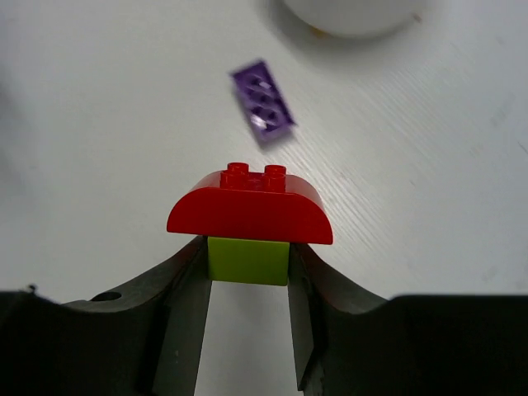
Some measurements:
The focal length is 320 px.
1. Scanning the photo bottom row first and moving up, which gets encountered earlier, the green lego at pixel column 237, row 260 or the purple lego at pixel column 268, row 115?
the green lego
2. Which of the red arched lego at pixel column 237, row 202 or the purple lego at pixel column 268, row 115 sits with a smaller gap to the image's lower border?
the red arched lego
